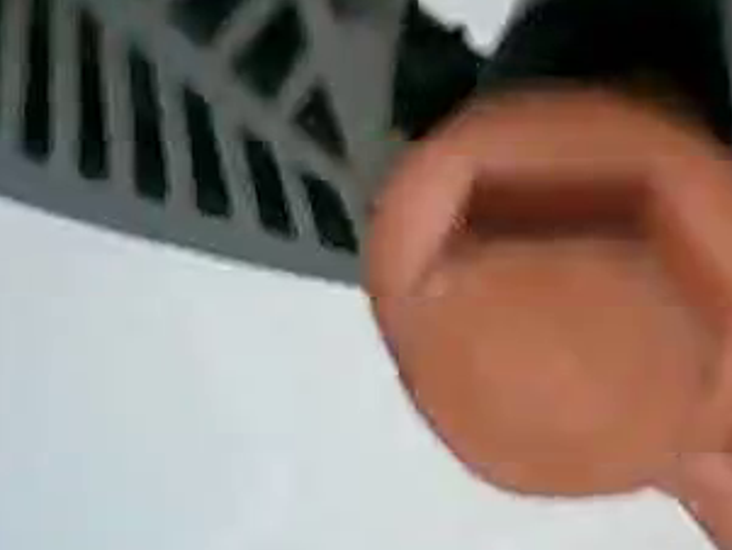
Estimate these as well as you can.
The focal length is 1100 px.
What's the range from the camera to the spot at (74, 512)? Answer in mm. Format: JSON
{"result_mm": 238}

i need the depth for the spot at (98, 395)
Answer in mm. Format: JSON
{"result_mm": 246}

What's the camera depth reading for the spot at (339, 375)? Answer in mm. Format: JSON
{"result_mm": 261}

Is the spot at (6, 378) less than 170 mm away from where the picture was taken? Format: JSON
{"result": false}

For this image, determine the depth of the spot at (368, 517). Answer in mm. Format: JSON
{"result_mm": 255}

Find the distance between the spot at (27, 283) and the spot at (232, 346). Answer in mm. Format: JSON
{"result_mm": 48}

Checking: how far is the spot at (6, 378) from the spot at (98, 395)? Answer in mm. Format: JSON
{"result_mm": 20}

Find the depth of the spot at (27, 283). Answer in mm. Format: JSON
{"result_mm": 248}

